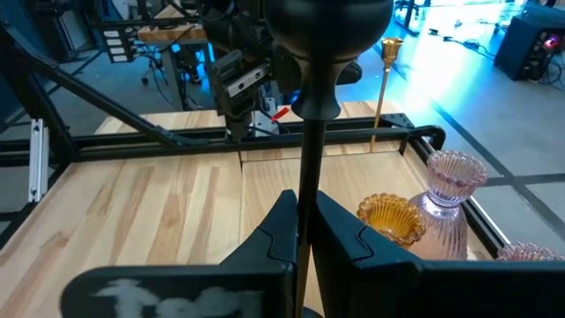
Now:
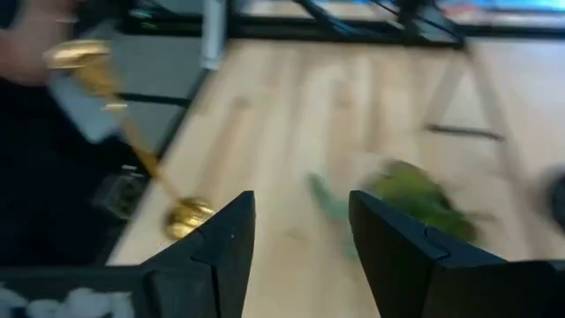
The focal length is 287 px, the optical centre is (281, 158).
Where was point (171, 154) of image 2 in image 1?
out of view
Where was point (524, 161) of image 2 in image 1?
hidden
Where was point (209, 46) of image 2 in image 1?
[34, 176]
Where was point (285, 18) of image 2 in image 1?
[129, 135]
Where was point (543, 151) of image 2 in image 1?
hidden
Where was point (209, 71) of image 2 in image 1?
[33, 205]
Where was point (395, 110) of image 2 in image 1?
[224, 220]
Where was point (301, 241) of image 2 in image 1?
out of view
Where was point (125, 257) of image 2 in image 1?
out of view
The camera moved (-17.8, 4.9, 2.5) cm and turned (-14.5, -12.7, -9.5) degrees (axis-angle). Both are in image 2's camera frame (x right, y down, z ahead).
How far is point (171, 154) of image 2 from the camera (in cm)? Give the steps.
Match in image 1: out of view, so can't triangulate
Depth ≈ 43.9 cm
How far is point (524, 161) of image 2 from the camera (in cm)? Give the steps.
Match in image 1: hidden, so can't triangulate
Depth ≈ 38.8 cm
